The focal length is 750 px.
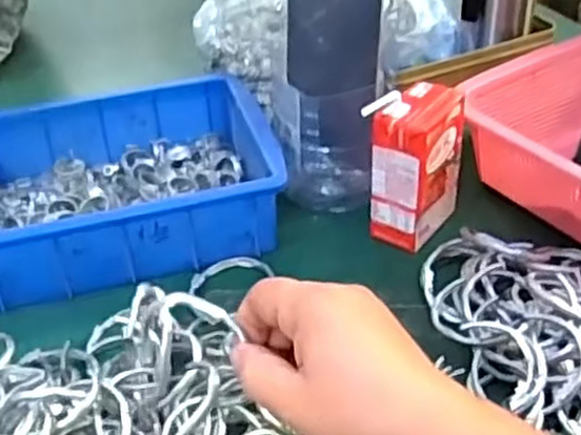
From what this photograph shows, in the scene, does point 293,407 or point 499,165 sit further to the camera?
point 499,165

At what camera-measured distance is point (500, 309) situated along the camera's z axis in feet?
1.602

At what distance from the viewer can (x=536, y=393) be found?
0.415 m

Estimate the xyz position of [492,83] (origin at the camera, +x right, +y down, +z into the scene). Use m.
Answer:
(0.166, -0.111, 0.622)

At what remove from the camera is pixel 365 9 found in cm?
55.9

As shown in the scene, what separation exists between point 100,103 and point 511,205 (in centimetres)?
35.0

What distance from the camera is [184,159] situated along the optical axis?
2.086 feet

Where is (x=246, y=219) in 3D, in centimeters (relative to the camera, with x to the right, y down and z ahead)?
(-3.2, 0.1, 54.4)

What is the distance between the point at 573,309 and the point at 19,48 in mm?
668

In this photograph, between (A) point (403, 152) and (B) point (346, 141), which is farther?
(B) point (346, 141)

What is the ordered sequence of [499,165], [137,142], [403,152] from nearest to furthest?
1. [403,152]
2. [499,165]
3. [137,142]

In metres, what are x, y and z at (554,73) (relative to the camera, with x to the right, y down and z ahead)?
(0.226, -0.124, 0.649)

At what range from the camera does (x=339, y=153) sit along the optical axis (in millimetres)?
610

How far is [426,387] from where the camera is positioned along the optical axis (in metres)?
0.306

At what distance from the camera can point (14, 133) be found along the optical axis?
62.3 centimetres

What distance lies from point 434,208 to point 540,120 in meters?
0.165

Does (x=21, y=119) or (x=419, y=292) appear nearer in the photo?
(x=419, y=292)

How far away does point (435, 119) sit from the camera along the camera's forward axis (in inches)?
20.37

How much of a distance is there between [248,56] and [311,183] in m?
0.135

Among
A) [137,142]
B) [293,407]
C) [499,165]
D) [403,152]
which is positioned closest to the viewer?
[293,407]

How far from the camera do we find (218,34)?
66.0 centimetres

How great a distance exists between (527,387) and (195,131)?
367mm

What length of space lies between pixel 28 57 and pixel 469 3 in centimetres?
48.5
